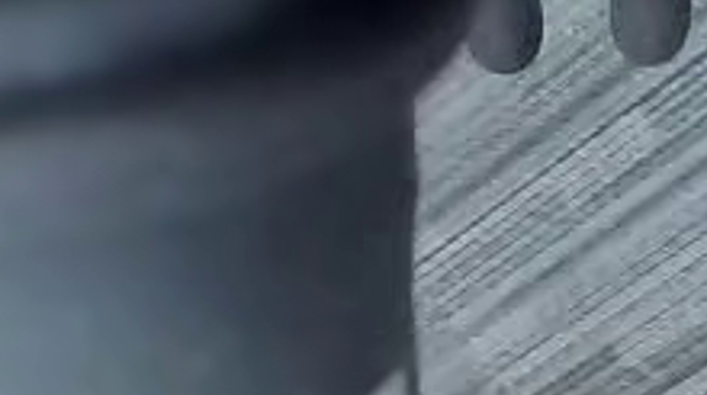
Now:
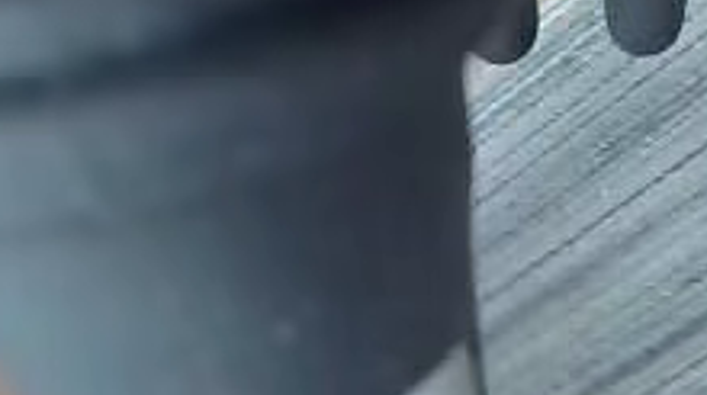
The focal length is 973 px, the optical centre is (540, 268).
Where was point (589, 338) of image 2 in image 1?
[436, 149]
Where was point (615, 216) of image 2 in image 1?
hidden
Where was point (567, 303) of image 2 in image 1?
hidden
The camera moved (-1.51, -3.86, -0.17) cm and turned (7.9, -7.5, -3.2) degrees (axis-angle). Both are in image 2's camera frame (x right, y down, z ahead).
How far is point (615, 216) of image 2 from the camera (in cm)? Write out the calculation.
In image 1: hidden, so can't triangulate
Depth by eye: about 64.9 cm
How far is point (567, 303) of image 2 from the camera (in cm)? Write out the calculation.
In image 1: hidden, so can't triangulate
Depth by eye: about 66.2 cm
